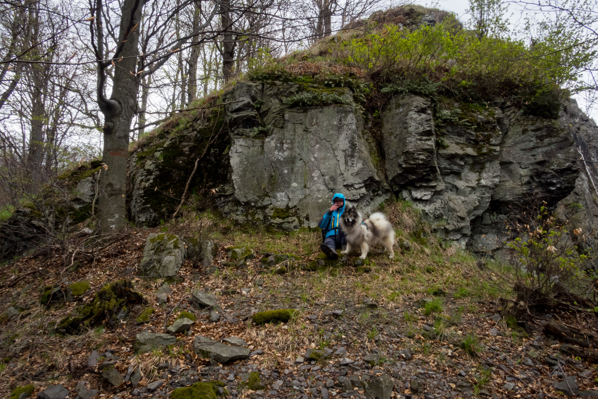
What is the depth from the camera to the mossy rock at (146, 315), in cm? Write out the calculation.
Edges: (151, 307), (138, 323)
Physical size across the line of sight ≈ 29.0 cm
Size in pixels = √((151 − 138)² + (323 − 307)²) = 21 px
Focal length ≈ 280 px
Depth = focal length × physical size ÷ size in pixels = 280 × 29.0 ÷ 21 = 386.7 cm
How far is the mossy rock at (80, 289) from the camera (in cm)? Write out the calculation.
Edges: (68, 287), (88, 282)
Physical size across the line of sight ≈ 33.4 cm
Size in pixels = √((88 − 68)² + (287 − 282)²) = 21 px
Depth = focal length × physical size ÷ size in pixels = 280 × 33.4 ÷ 21 = 445.3 cm
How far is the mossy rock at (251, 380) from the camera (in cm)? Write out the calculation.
Edges: (238, 386), (265, 386)
Physical size across the line of sight ≈ 26.7 cm
Size in pixels = 265 − 238 = 27 px
Depth = focal length × physical size ÷ size in pixels = 280 × 26.7 ÷ 27 = 276.9 cm
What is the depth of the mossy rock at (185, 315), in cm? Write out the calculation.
Edges: (177, 316), (196, 319)
Physical size across the line of sight ≈ 25.8 cm
Size in pixels = √((196 − 177)² + (319 − 316)²) = 19 px
Depth = focal length × physical size ÷ size in pixels = 280 × 25.8 ÷ 19 = 380.2 cm
